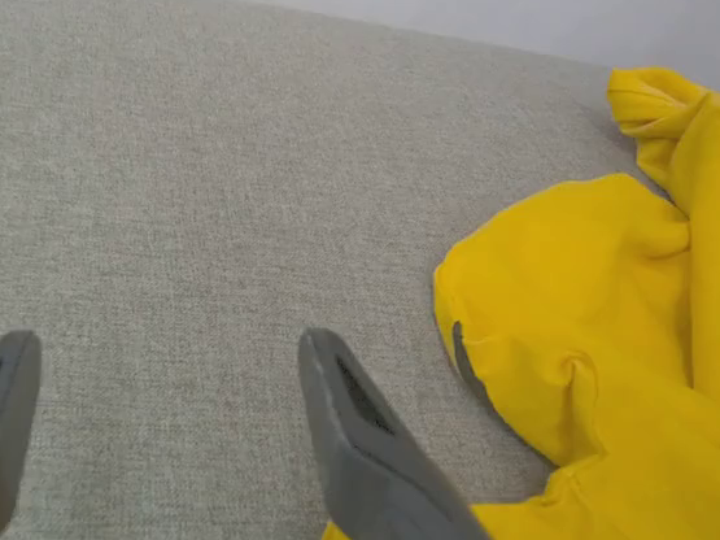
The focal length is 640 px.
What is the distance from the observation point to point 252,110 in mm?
259

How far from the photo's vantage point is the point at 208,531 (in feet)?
0.48

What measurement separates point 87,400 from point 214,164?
4.12 inches

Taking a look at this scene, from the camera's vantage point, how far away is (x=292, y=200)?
0.23 metres

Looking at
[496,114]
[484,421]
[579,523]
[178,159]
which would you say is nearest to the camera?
[579,523]

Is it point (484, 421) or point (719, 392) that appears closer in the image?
point (484, 421)

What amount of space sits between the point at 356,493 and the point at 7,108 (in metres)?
0.20

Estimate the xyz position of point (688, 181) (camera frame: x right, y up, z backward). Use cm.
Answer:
(12.8, 3.6, -29.5)

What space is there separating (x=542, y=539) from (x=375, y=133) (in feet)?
0.55

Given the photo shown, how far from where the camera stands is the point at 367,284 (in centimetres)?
21.3

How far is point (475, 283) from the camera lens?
0.21 m

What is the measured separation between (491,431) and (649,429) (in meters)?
0.04

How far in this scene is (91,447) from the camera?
0.14 m

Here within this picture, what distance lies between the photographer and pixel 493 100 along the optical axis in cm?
34.4

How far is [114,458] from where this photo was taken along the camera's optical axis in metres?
0.15

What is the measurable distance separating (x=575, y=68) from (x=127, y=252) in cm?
32.9

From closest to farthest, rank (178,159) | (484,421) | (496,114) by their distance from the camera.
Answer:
(484,421), (178,159), (496,114)

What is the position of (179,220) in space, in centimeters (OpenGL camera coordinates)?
(-5.7, 1.6, -20.1)

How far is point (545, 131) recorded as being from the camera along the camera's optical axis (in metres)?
0.33

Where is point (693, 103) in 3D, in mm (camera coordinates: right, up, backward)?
(144, 74, -325)

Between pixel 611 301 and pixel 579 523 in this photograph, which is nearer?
pixel 579 523

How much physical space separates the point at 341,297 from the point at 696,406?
9.6 centimetres

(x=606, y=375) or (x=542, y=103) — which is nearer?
(x=606, y=375)
